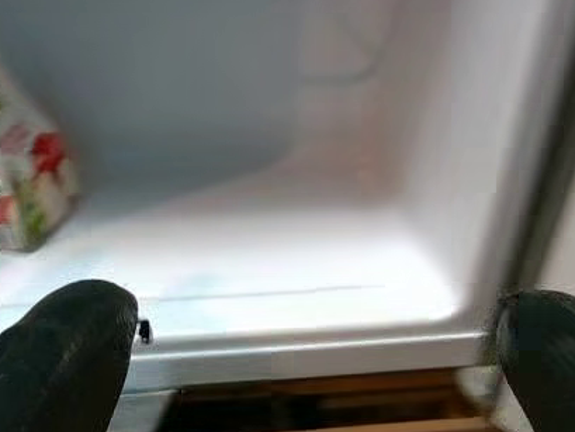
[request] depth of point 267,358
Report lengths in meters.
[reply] ~0.248 meters.
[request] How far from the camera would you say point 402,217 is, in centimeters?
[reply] ~33.3 centimeters.
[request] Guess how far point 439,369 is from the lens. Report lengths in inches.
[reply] ~10.6 inches.
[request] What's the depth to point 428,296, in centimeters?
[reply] ~27.5 centimeters.
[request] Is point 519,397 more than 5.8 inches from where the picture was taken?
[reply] Nope.
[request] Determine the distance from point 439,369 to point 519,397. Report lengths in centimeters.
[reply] ~18.0 centimeters.
